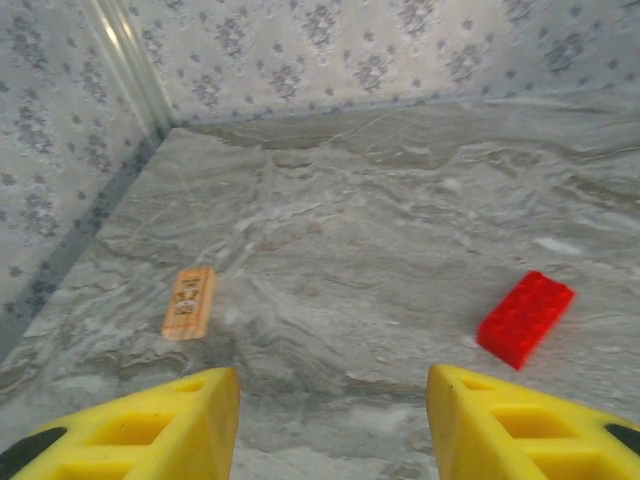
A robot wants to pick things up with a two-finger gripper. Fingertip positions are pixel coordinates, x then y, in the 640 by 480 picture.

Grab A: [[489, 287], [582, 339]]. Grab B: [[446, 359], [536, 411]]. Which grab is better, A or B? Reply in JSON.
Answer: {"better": "A", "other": "misses"}

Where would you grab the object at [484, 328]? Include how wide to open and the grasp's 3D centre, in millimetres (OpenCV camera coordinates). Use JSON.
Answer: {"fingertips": [[487, 300], [565, 347]], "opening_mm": 54, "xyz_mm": [132, 54, 258]}

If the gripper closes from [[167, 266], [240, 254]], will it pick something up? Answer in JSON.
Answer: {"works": false, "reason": "misses"}

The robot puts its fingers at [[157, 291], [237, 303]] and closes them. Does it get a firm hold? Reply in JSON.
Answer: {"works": true}

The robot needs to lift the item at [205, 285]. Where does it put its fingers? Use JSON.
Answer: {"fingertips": [[164, 308], [223, 302]]}

